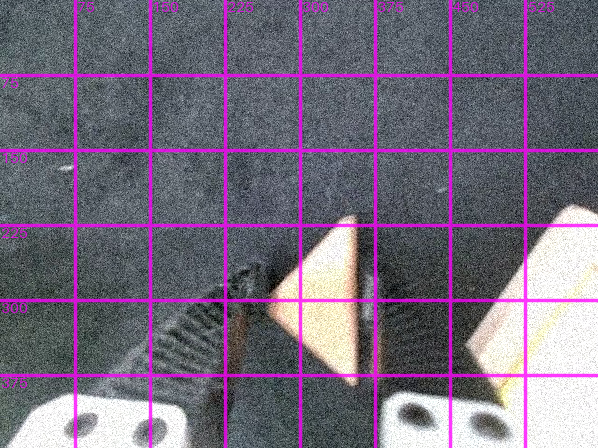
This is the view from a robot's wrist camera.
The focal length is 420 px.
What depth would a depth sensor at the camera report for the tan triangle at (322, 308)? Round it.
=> 5in.
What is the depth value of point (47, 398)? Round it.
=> 6in, roughly.
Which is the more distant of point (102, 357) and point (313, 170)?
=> Point (102, 357) is more distant.
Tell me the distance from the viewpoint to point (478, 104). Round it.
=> The camera is 4in from point (478, 104).
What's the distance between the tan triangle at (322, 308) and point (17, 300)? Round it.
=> 4in or so.
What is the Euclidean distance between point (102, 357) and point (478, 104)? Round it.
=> About 5in apart.
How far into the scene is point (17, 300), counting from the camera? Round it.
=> 5in or so.
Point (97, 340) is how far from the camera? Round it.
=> It's about 5in away.
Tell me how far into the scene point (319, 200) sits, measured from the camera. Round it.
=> 5in, roughly.
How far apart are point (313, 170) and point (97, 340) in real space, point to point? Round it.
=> I'd say 3in.
